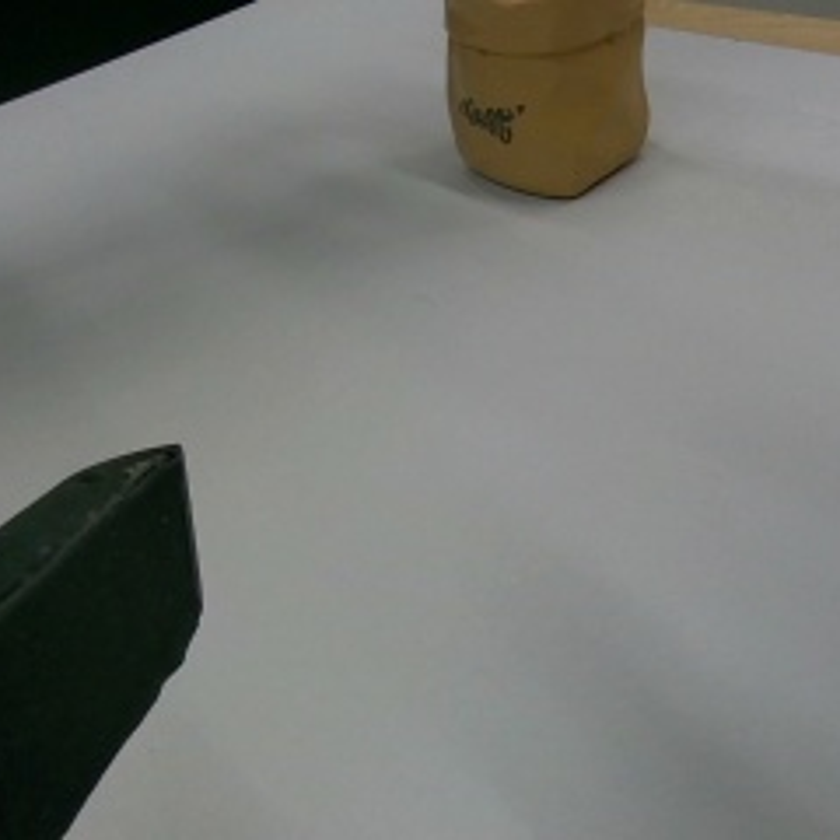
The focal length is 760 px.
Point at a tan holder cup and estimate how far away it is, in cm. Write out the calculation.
Location: (547, 96)
Edge pixels: (449, 99), (645, 99)
Size in the image = 645 − 449 = 196 px
True size ≈ 7.8 cm
Depth = focal length × true size ÷ size in the image = 760 × 7.8 ÷ 196 = 30.2 cm
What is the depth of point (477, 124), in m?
0.305
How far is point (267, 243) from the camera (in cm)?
32.5
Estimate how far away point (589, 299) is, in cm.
25.9
